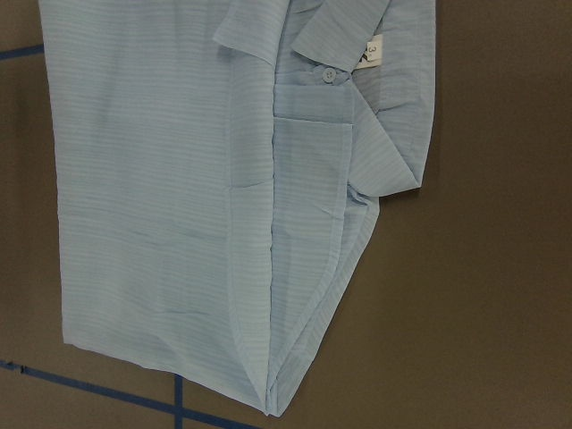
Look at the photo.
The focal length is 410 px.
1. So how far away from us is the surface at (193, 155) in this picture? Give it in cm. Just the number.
37.6
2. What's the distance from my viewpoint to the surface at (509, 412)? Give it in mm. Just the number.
309
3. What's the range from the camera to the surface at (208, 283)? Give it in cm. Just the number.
37.8
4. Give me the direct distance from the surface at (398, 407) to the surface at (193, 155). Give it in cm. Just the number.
27.9
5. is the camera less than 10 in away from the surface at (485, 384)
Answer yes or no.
no
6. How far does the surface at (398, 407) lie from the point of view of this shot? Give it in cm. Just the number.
34.0
